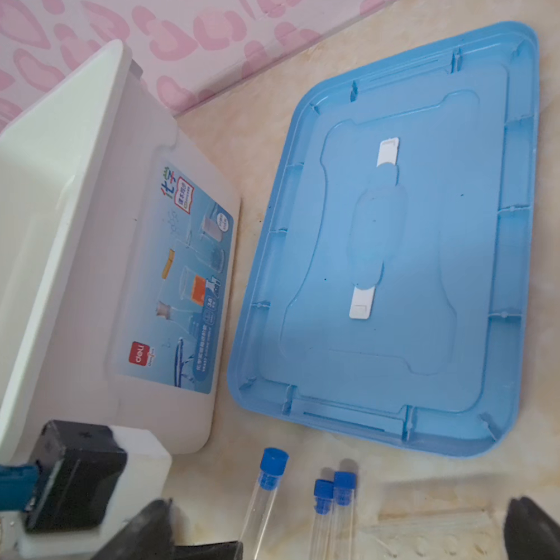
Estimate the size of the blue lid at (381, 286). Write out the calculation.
Physical span ≈ 33.8 cm
Opposite edges: (369, 439), (401, 54)
Span in pixels = √((401 - 369)² + (439 - 54)²) = 386 px
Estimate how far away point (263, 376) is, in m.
0.34
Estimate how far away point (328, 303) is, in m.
0.33
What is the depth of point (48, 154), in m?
0.42
